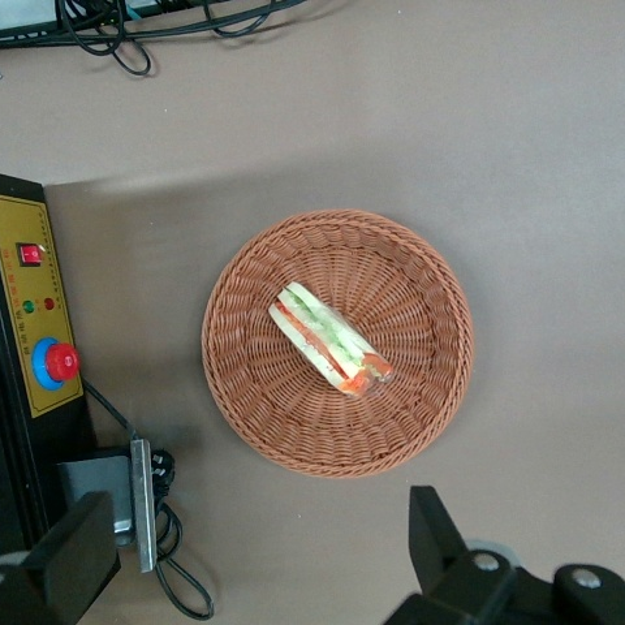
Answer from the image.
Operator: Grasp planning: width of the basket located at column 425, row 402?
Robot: about 295 millimetres
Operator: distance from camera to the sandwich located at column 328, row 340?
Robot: about 497 millimetres
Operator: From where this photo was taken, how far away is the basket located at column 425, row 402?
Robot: about 569 millimetres
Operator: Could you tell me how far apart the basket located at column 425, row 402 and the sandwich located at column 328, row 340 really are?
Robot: about 149 millimetres
